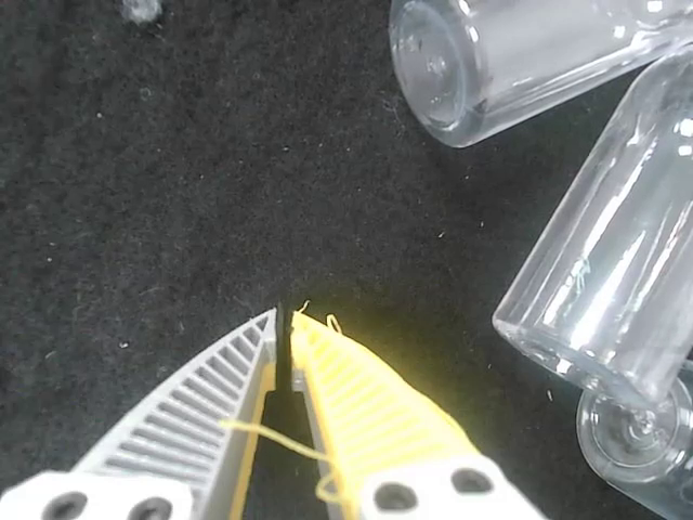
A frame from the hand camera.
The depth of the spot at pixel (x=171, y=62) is 13.1 cm.
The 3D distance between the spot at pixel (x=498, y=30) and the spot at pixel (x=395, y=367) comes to 8.9 cm.
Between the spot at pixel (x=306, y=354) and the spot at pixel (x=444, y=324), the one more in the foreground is the spot at pixel (x=306, y=354).
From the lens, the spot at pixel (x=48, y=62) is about 12.7 cm away.
